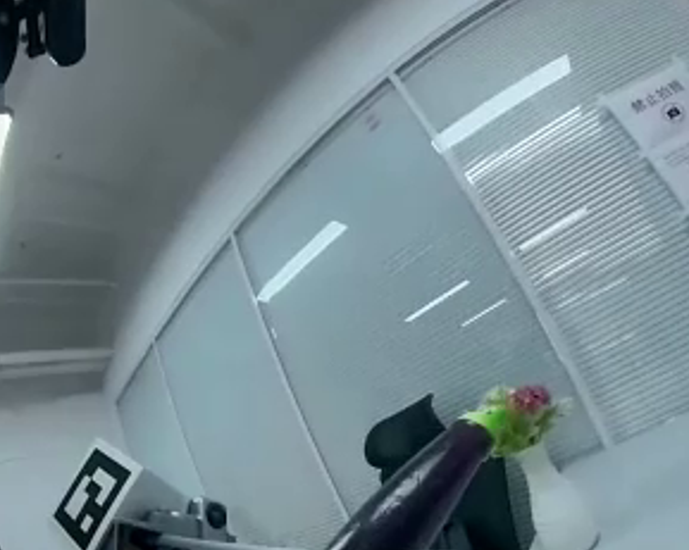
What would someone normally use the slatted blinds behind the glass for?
Blocking light and giving privacy
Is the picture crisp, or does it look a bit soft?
A bit soft and blurry
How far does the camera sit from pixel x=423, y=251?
approx. 1.30 m
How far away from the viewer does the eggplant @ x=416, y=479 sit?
approx. 0.16 m
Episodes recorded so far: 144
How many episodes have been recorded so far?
144 episodes
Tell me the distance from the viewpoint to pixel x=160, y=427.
approx. 2.41 m
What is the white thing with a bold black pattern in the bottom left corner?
It is a square black-and-white marker, like the kind cameras use for tracking.
